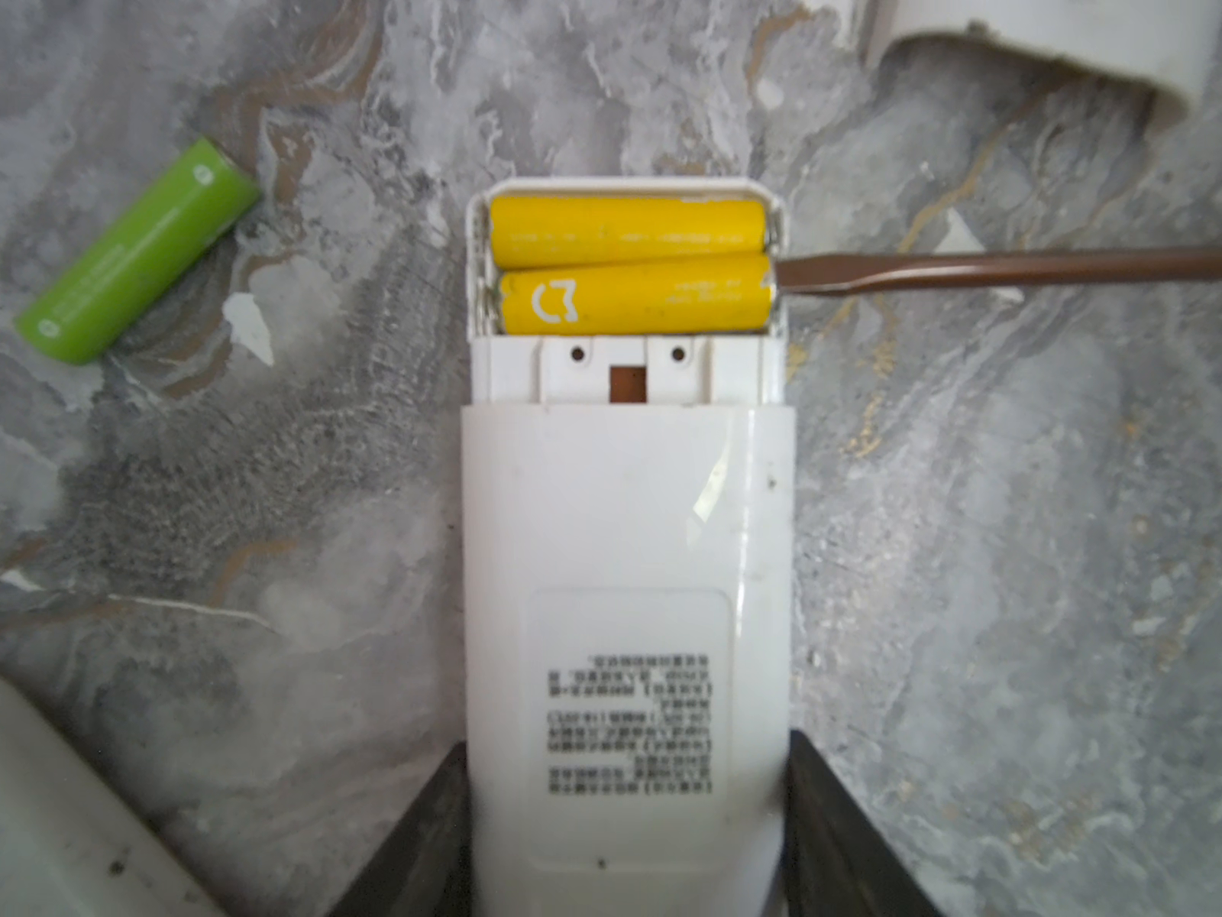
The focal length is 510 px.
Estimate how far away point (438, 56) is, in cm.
9.1
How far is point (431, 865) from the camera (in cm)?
7.0
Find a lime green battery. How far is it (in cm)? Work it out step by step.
Pixel: (137, 251)
Edges: (45, 355), (235, 164)
Apparent span = √((235 − 45)² + (355 − 164)²) = 269 px
Physical span ≈ 4.3 cm
Distance = focal length × physical span / apparent span = 510 × 4.3 / 269 = 8.2 cm
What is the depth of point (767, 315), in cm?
7.9
